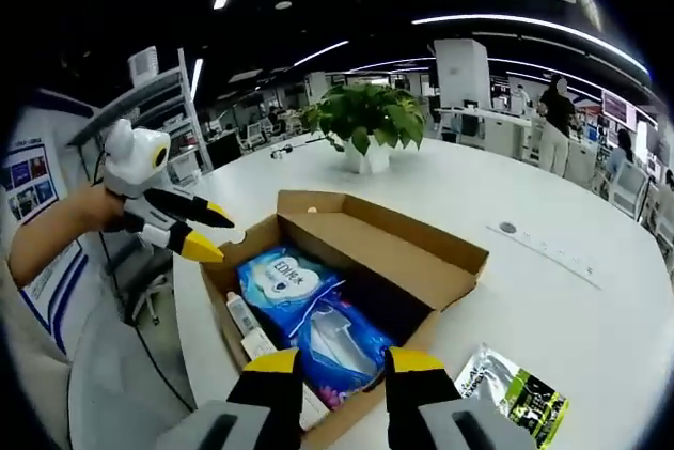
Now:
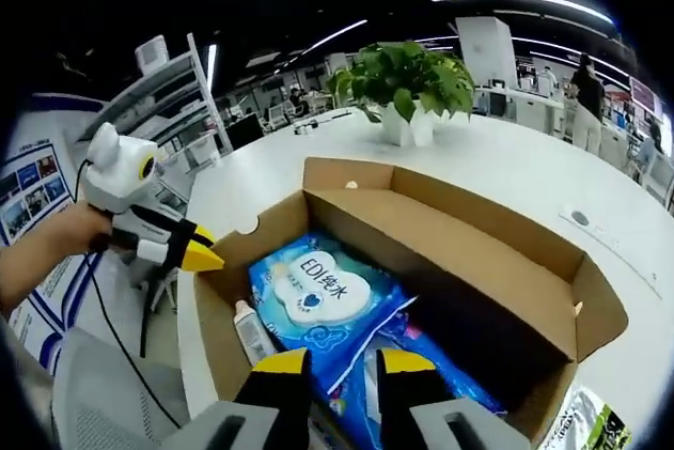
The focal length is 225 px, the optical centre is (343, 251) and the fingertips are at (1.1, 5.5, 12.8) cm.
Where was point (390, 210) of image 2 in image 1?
[335, 228]
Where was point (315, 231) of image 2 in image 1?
[285, 243]
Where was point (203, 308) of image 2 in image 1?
[209, 289]
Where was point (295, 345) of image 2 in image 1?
[270, 311]
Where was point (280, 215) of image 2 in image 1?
[260, 231]
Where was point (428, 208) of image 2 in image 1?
[368, 226]
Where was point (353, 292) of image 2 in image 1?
[307, 280]
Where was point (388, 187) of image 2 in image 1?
[340, 210]
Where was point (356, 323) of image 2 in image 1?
[308, 297]
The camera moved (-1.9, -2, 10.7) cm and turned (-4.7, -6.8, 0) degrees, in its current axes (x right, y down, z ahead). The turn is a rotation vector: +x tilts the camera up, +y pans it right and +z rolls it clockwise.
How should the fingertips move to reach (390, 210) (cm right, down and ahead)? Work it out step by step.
Match in image 1: (335, 228)
Lens distortion: small
Corrected for the turn = (335, 228) rotated by (4.7, 6.8, 0) degrees = (362, 209)
Shift in x = 362 - 390 = -28 px
Pixels from centre = 362 - 343 = 19 px
Depth = (focal length * move right - pixels from centre * move ahead) / shift = (225 * (-1.9) - 19 * 10.7) / (-28) = (-427.5 - 203.3) / (-28) = -630.8 / (-28) = 22.5 cm
Right of the camera: about 4.9 cm
Down from the camera: about -4.3 cm
From the fingertips = (right, down, depth) - fingertips = (4.9, -4.3, 22.5) - (1.1, 5.5, 12.8) = (3.8, -9.8, 9.7) cm
Between the fingers? no
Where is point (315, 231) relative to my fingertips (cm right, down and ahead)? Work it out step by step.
Match in image 1: (285, 243)
Lens distortion: small
Corrected for the turn = (285, 243) rotated by (4.7, 6.8, 0) degrees = (313, 225)
Shift in y = 225 - 231 = -6 px, too small to triangulate
Depth: about 26.5 cm
Right of the camera = (x - centre x) * depth / focal length = (315 - 343) * 26.5 / 225 = -3.3 cm
Down from the camera = (y - centre y) * depth / focal length = (231 - 251) * 26.5 / 225 = -2.4 cm
From the fingertips = (right, down, depth) - fingertips = (-3.3, -2.4, 26.5) - (1.1, 5.5, 12.8) = (-4.4, -7.9, 13.7) cm
Between the fingers? no
